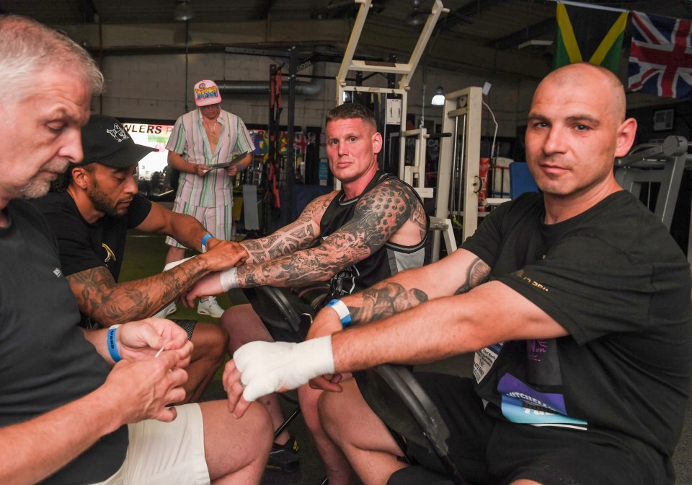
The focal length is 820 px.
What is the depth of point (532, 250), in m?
2.170
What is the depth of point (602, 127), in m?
2.044
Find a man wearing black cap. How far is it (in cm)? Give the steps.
Location: (105, 238)
Edge pixels: (83, 128), (209, 381)
Apparent span = sqrt((209 - 83)^2 + (381 - 128)^2) = 283 px
Actual span ≈ 89.6 cm
Distance from the camera = focal length * actual span / apparent span = 820 * 89.6 / 283 = 259.6 cm
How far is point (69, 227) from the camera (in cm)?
248.3
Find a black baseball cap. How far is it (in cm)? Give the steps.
Location: (109, 143)
Edge pixels: (81, 133), (157, 151)
Apparent span = sqrt((157 - 81)^2 + (151 - 133)^2) = 78 px
Actual span ≈ 24.6 cm
Distance from the camera = focal length * actual span / apparent span = 820 * 24.6 / 78 = 258.6 cm
